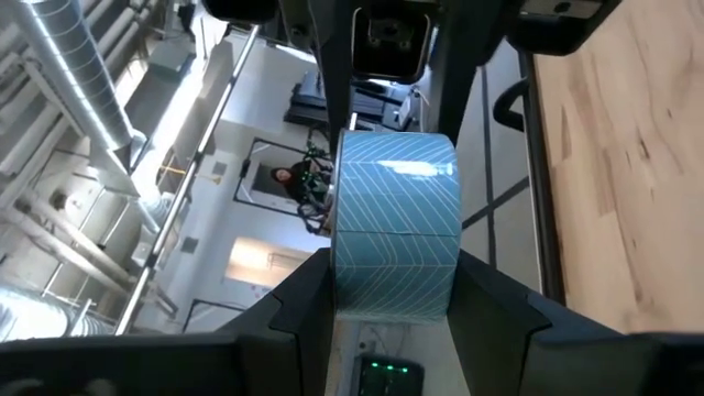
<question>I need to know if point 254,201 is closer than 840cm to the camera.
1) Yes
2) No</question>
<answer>1)</answer>
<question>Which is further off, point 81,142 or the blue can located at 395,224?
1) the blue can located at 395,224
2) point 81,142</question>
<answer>2)</answer>
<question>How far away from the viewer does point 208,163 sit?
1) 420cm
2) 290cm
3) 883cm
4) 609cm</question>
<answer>1)</answer>
